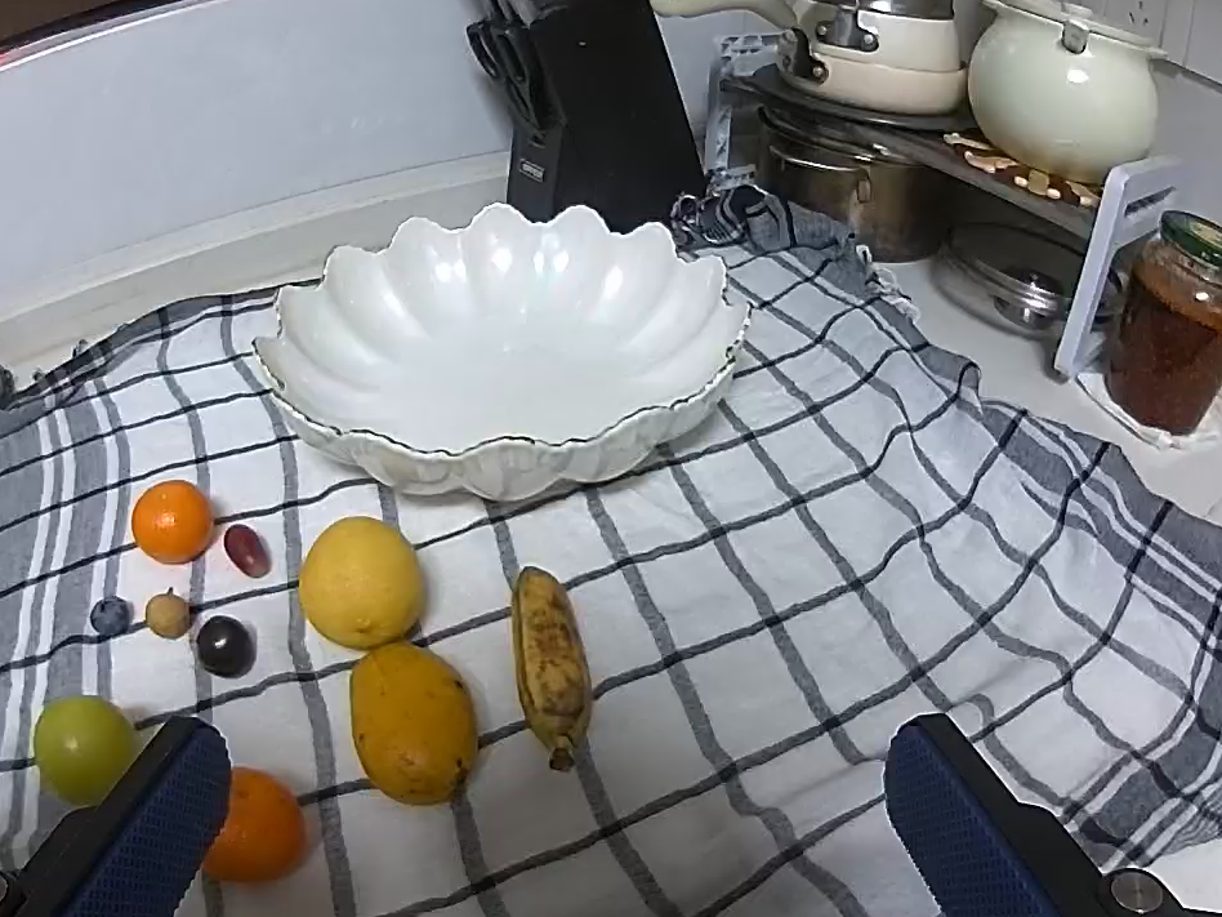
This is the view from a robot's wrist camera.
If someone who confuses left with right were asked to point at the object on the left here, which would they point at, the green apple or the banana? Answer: the banana
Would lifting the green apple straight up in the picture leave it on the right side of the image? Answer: no
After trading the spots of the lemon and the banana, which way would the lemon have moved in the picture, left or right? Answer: right
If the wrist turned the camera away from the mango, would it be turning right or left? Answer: right
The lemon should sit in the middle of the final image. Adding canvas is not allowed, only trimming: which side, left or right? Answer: right
